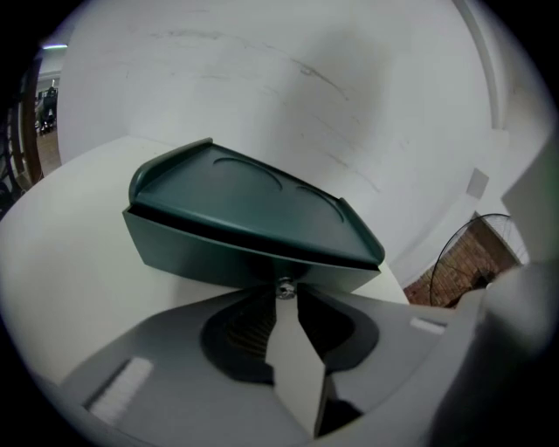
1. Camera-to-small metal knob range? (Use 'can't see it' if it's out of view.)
~0.099m
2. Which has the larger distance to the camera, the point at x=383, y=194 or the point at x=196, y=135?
The point at x=383, y=194
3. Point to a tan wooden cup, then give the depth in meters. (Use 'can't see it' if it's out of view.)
can't see it
